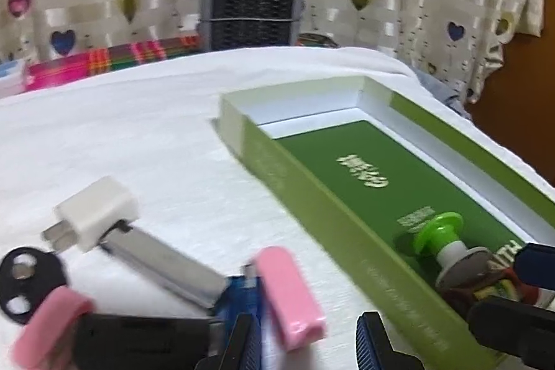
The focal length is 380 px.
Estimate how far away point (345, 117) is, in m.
0.327
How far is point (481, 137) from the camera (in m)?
0.368
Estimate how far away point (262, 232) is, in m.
0.217
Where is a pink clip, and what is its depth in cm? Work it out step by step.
Pixel: (291, 298)
Edges: (266, 303), (310, 289)
Apparent size = sqrt((310 - 266)^2 + (303 - 289)^2) = 46 px
Physical size: about 2.0 cm
Depth = focal length * physical size / apparent size = 380 * 2.0 / 46 = 16.5 cm
